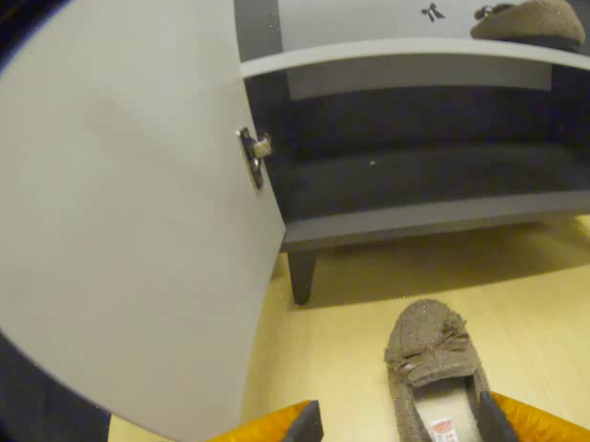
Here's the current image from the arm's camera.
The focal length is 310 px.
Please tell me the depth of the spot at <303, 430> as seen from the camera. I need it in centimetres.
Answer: It's 10.8 cm away.
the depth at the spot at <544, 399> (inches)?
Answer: It's about 5.6 in away.
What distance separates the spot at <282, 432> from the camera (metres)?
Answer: I'd say 0.101 m.
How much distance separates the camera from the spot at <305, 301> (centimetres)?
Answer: 34.1 cm, roughly.
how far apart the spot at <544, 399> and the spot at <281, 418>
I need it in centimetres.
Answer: Just about 21.3 cm.
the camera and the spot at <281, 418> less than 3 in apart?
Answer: no
